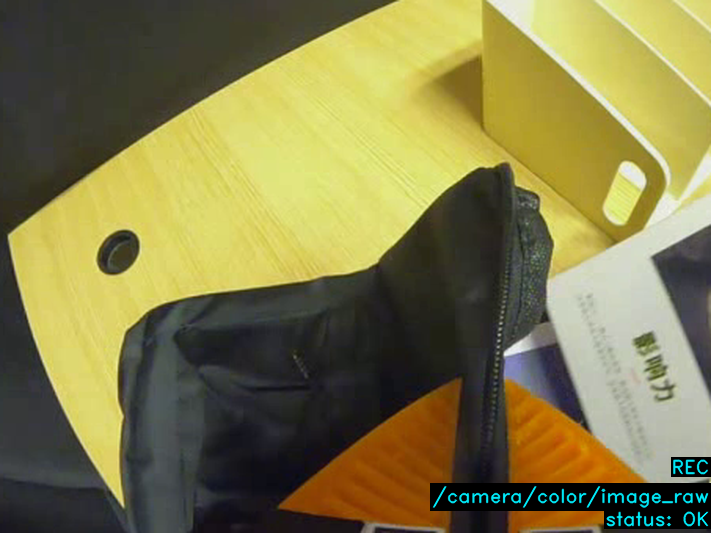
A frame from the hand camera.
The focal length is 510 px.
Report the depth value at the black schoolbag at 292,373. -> 36.7 centimetres
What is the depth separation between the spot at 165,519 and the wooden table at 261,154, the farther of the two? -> 22.9 centimetres
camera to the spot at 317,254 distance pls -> 45.8 centimetres
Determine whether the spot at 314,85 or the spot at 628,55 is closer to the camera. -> the spot at 628,55
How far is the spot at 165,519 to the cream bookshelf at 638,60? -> 54.1 centimetres
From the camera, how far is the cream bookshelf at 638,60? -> 32.6 centimetres
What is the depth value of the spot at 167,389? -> 35.8 centimetres
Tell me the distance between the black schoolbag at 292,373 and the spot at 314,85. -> 38.2 centimetres
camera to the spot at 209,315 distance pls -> 39.6 centimetres
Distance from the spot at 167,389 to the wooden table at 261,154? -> 29.7 centimetres
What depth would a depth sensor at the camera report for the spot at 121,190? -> 54.1 centimetres
